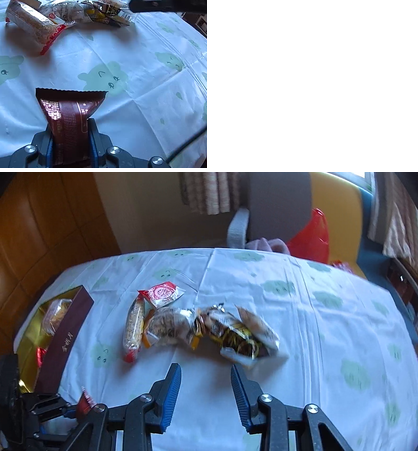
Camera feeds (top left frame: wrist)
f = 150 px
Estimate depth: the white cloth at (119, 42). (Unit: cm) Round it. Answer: Approximately 22 cm
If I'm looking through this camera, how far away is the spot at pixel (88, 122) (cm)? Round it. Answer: Approximately 10 cm
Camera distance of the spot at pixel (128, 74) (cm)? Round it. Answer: Approximately 18 cm
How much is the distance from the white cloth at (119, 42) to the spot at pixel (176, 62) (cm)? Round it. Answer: Approximately 12 cm
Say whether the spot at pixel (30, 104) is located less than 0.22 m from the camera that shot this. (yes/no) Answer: Yes
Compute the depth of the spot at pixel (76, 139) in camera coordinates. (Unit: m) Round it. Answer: Approximately 0.08 m
